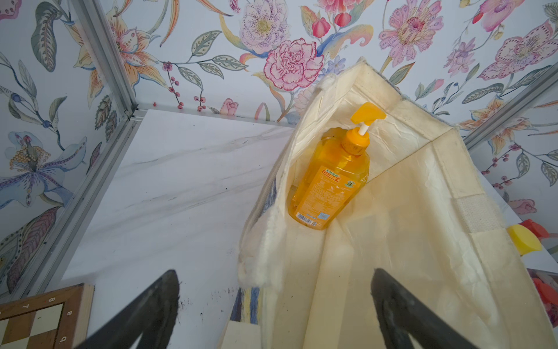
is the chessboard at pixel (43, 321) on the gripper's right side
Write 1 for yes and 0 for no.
0
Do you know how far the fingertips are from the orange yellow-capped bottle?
8.6 in.
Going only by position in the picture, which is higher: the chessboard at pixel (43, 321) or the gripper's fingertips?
The gripper's fingertips.
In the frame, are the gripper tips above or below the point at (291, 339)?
Above.
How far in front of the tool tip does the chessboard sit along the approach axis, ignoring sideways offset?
2.9 in.
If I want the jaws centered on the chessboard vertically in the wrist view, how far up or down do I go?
Down: 7.0 in.
